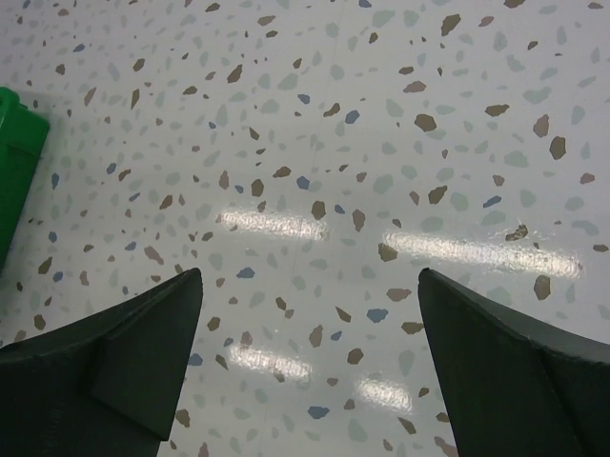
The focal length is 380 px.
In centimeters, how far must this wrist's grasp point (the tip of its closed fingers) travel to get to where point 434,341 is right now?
5.2

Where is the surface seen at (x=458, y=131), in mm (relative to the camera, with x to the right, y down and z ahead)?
(133, -93, 340)

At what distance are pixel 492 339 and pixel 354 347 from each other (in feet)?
0.849

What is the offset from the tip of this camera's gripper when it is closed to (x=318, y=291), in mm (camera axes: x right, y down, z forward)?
(7, 36, 204)

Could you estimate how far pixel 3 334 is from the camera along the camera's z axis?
0.455m

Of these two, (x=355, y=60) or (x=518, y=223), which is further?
(x=355, y=60)

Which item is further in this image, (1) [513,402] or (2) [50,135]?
(2) [50,135]

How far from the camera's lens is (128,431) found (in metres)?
0.090

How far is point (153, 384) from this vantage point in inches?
4.13

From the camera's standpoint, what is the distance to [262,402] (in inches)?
13.82

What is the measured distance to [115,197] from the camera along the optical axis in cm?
43.8

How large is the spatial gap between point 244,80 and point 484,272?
12.44 inches

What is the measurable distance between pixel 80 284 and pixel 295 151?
29.5cm

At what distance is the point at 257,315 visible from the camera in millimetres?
366

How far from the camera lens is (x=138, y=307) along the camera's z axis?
10.1 centimetres

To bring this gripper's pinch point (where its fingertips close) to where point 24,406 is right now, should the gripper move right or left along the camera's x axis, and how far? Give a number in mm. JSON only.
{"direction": "left", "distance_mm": 44}

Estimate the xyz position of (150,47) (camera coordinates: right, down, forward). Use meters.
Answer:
(-0.202, -0.233, 0.461)

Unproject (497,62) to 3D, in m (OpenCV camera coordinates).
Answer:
(0.169, -0.158, 0.340)

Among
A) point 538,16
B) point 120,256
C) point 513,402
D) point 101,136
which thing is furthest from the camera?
point 101,136

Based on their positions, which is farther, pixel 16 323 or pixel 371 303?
pixel 16 323

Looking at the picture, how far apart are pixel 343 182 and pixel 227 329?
18.5cm

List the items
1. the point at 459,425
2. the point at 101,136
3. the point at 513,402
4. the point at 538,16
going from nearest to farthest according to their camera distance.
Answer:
the point at 513,402, the point at 459,425, the point at 538,16, the point at 101,136

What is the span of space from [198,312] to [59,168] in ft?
1.457

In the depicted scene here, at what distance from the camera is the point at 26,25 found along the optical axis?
53.6 centimetres

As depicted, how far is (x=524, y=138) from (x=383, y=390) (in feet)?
0.824

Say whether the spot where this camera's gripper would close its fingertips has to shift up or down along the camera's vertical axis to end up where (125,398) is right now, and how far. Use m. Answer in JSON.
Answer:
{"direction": "down", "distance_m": 0.022}

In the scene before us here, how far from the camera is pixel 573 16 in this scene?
327mm
